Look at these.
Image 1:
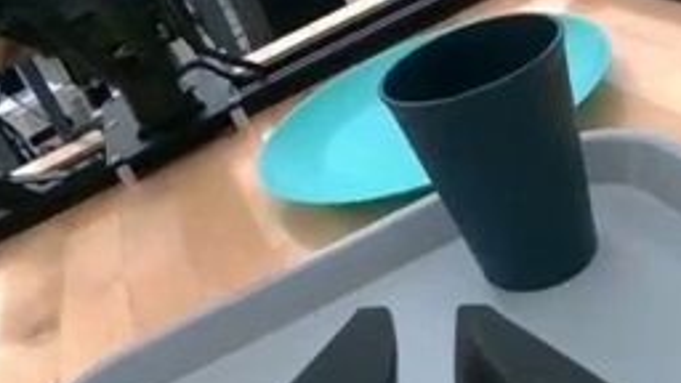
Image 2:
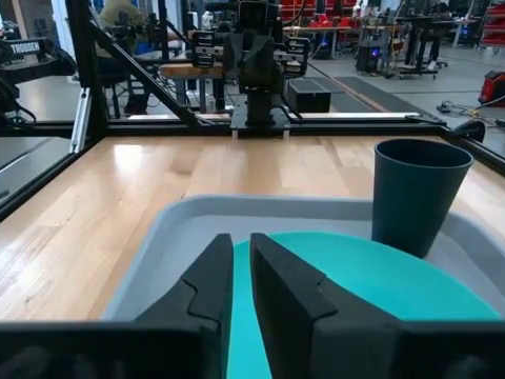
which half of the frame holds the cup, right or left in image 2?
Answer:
Right
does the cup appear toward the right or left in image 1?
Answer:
Right
